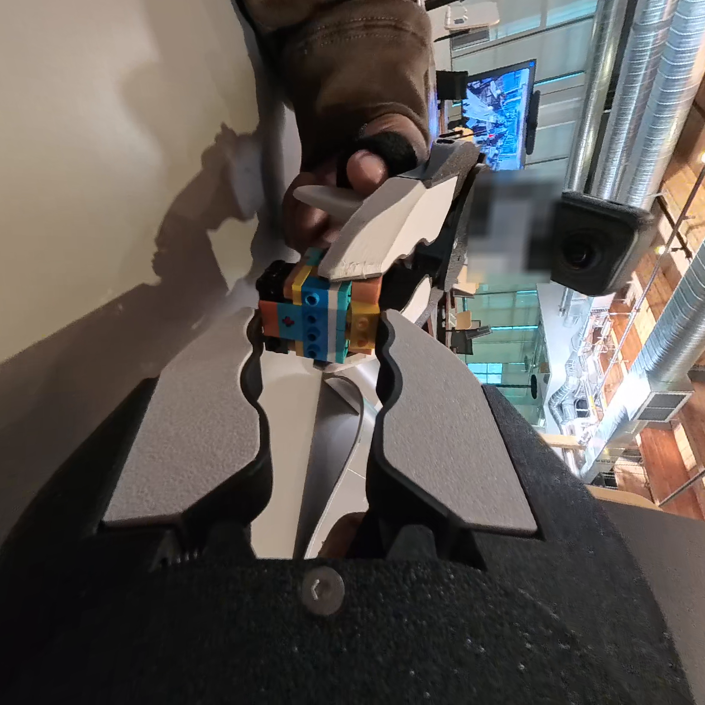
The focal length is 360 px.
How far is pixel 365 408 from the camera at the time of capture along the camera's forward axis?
0.301 metres

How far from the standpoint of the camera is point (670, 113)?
12.654 ft

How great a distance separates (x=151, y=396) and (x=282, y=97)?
0.835 feet

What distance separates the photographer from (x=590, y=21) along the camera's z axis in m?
4.721

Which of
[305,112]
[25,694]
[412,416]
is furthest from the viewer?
[305,112]

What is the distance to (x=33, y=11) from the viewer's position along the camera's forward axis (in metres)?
0.098

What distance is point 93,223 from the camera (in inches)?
4.65

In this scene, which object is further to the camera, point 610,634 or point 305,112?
point 305,112

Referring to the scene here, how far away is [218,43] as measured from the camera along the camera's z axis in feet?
0.597

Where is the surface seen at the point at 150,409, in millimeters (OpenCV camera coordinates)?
(-46, 13, 80)

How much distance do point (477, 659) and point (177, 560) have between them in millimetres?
48

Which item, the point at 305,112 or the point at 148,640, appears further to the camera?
the point at 305,112

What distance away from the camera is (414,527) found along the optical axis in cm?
6.4

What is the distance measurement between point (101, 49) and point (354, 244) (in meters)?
0.117

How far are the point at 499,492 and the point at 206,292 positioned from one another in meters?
0.154

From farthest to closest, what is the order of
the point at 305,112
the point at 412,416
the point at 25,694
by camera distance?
the point at 305,112 > the point at 412,416 > the point at 25,694

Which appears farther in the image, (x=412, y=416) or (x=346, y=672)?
(x=412, y=416)

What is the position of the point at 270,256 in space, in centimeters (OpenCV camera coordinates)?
(-5.5, -6.4, 23.3)

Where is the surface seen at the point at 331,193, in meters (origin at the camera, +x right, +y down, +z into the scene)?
(-0.010, -0.071, 0.158)

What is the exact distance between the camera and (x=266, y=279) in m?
0.130

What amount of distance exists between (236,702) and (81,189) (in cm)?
14.3

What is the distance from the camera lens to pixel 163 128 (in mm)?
147
